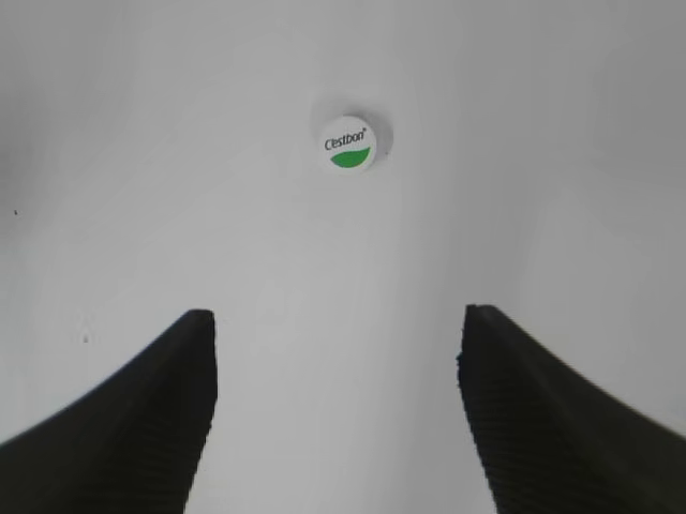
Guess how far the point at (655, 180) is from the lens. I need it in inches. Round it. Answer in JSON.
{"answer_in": 11}

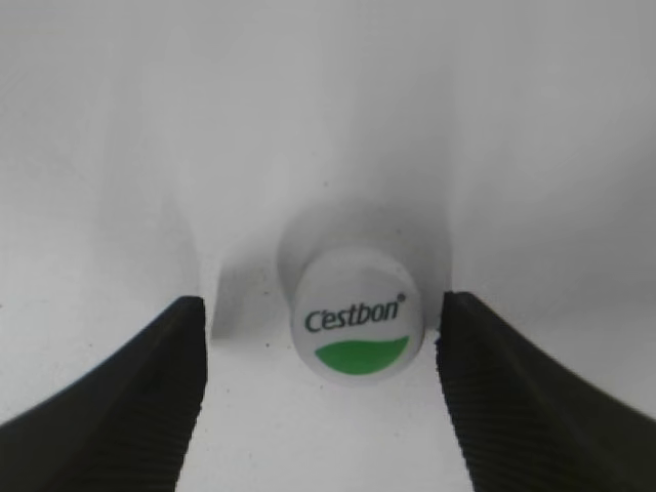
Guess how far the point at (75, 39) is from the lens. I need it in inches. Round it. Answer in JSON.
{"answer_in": 4}

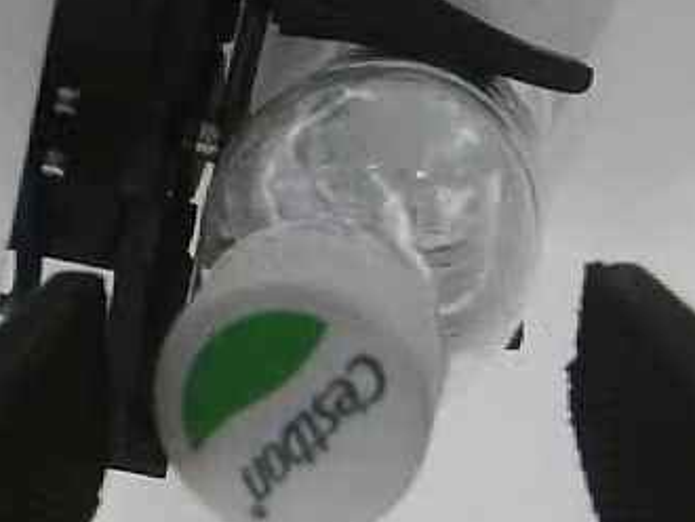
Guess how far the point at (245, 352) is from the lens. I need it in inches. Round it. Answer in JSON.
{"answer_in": 4}

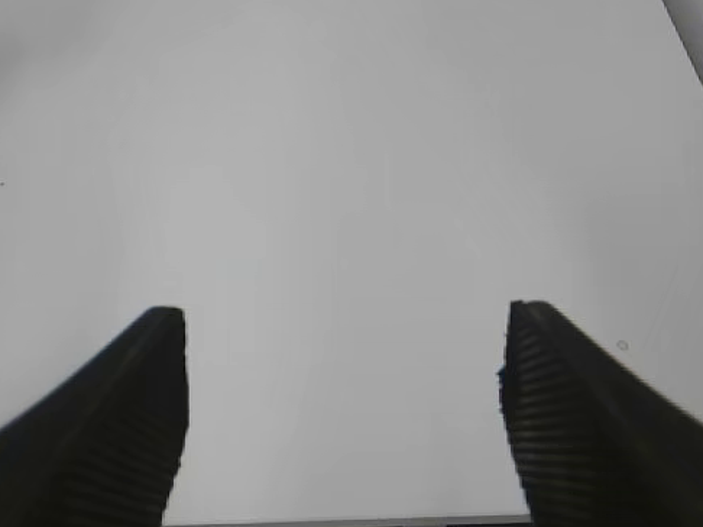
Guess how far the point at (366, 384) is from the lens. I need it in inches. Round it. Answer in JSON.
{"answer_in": 14}

